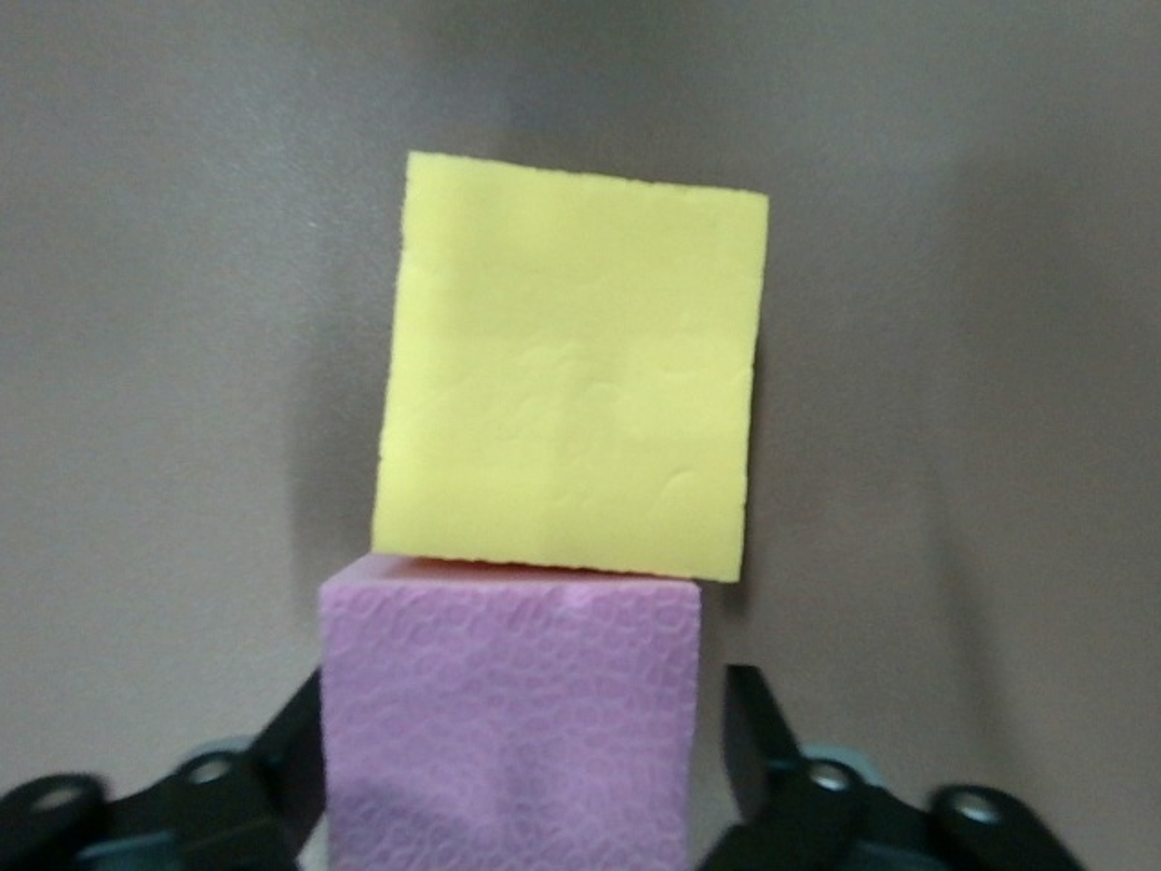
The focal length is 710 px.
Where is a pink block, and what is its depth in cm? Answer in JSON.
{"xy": [510, 703], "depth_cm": 10.9}
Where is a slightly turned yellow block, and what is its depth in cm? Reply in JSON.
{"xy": [566, 427], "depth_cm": 11.1}
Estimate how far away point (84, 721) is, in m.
0.163
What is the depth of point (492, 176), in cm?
11.0
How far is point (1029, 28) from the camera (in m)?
0.173
